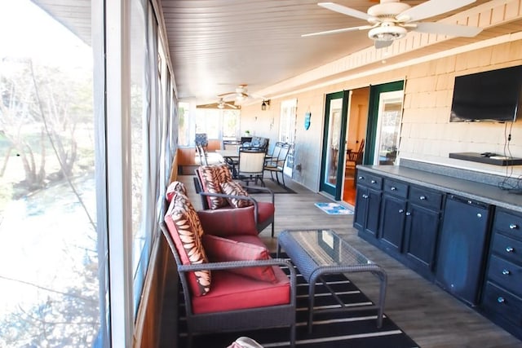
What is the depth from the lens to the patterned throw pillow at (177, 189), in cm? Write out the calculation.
Edge pixels: (165, 197), (186, 188)
Physical span across the view: about 19.2 cm
Apparent span = sqrt((186 - 165)^2 + (197 - 188)^2) = 23 px
Focal length: about 340 px
Depth = focal length * physical span / apparent span = 340 * 19.2 / 23 = 283.8 cm
